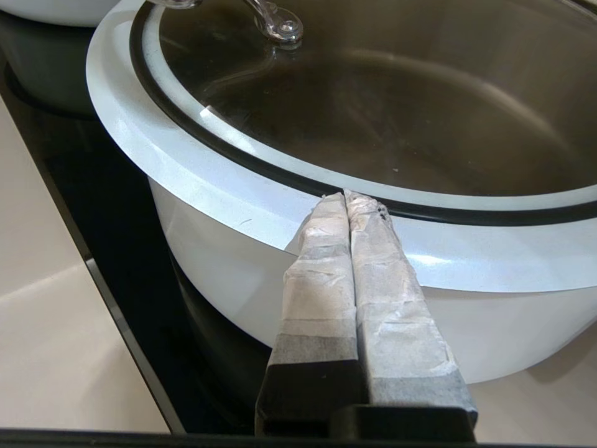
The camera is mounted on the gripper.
Prompt: What's the camera's distance to pixel (x=18, y=241)? Roughly is fine. Say it as you would aloud.
Response: two hundred fifty-six millimetres

Prompt: What's the z-distance of pixel (x=55, y=294) from the camera? Roughly is fine. Say it as you would aloud.
Response: two hundred thirty-three millimetres

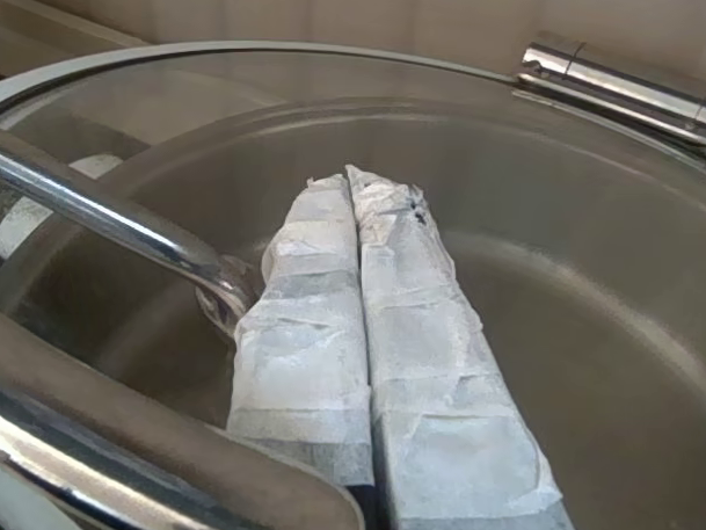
Prompt: What's the camera's distance to pixel (x=268, y=24)? Roughly is fine. Say it as you would aloud.
Response: five hundred seventeen millimetres

Prompt: What's the z-distance of pixel (x=489, y=164) from the camera? Roughly is fine. Say it as you would aloud.
Response: three hundred forty-eight millimetres

